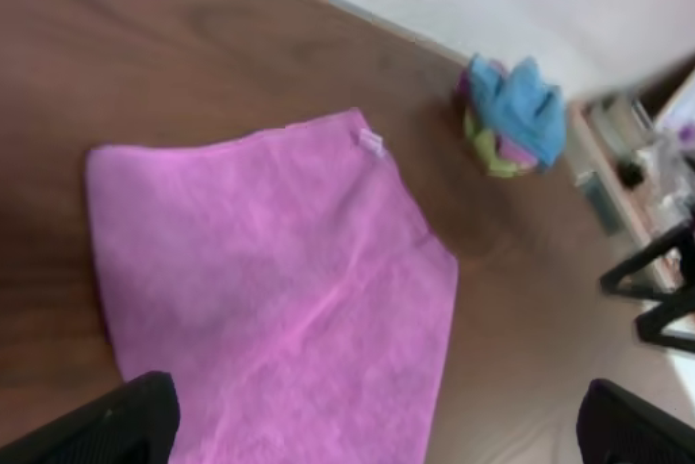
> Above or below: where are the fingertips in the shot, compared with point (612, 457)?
above
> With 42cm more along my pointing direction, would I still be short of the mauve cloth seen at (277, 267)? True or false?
false
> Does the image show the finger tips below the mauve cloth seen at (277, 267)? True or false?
true
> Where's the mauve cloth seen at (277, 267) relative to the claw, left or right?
left
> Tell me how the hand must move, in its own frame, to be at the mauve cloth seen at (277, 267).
left by 6.2cm, then down by 6.6cm, then forward by 17.5cm
